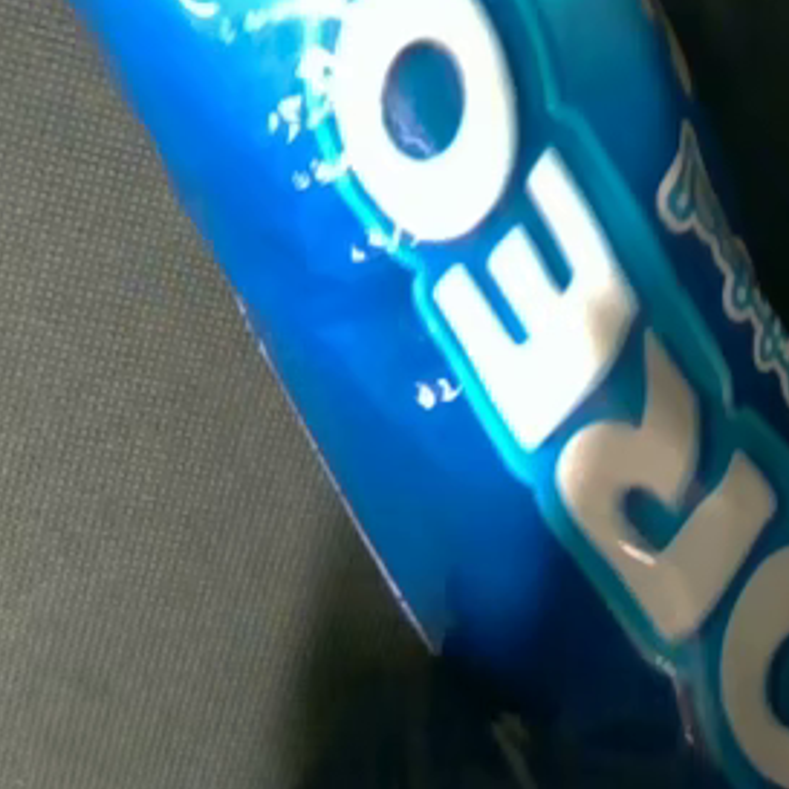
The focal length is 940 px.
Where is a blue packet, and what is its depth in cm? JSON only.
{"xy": [394, 56], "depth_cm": 7.1}
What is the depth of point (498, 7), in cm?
7.1
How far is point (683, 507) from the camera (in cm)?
7.9
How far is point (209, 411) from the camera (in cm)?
10.9
